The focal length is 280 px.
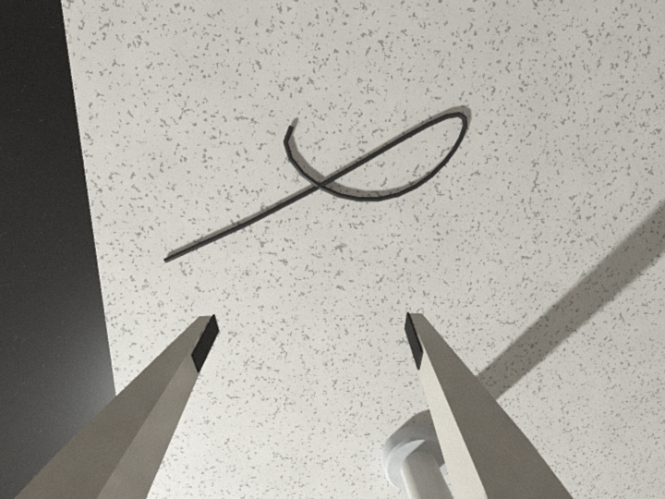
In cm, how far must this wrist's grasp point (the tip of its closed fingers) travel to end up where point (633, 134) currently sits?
43.7

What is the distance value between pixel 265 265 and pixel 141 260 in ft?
0.42

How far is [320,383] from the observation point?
0.34m

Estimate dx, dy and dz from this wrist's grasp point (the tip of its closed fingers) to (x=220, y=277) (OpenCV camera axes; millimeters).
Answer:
(-115, -2, 178)

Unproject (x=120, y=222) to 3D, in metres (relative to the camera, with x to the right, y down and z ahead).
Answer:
(-0.218, -0.028, 0.283)

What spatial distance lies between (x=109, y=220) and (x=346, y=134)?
260 mm

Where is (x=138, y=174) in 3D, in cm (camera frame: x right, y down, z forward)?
(-19.5, -7.5, 27.6)

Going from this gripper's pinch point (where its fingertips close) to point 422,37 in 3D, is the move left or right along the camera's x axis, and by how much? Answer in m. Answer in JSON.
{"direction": "right", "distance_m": 0.100}

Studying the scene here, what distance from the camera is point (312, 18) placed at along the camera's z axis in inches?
10.35

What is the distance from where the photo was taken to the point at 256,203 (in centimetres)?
29.3

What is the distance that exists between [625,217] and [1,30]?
149.2cm

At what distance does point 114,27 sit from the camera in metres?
0.25

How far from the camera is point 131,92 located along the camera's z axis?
0.856 feet

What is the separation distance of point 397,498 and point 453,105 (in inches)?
20.55

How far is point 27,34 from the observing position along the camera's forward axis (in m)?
0.79

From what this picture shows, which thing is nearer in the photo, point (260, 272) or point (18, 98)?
point (260, 272)

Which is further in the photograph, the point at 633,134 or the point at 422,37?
the point at 633,134

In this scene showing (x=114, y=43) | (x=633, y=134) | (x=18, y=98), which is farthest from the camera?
(x=18, y=98)

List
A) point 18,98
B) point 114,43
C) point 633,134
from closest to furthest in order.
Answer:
1. point 114,43
2. point 633,134
3. point 18,98

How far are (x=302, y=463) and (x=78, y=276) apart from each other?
102.3 centimetres

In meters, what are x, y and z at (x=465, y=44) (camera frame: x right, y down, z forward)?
(0.135, -0.209, 0.281)

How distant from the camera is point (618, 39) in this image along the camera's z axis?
29.4 cm

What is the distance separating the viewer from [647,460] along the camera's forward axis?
43.0 cm

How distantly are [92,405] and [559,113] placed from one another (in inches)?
61.21

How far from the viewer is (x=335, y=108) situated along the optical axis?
0.922 feet

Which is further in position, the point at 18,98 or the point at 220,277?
the point at 18,98
